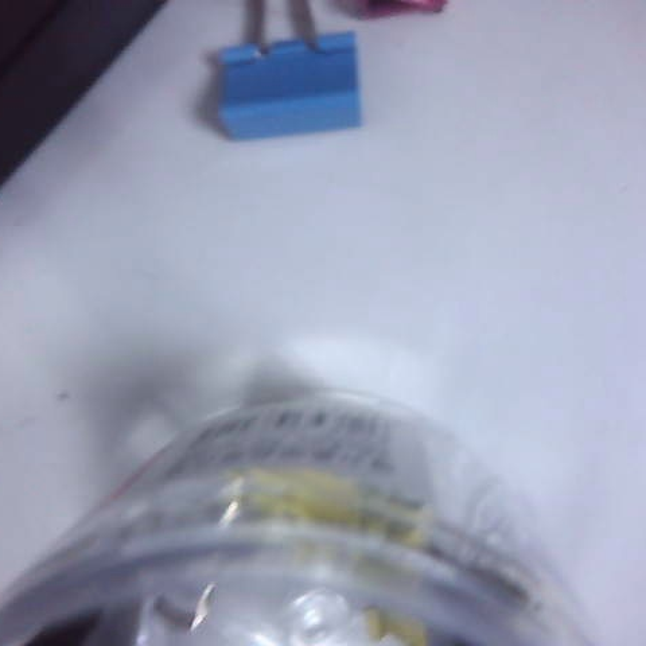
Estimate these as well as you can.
Q1. how far from the blue clip are the gripper tips right now
In centimetres, please. Leave out the unit.
A1. 8.2

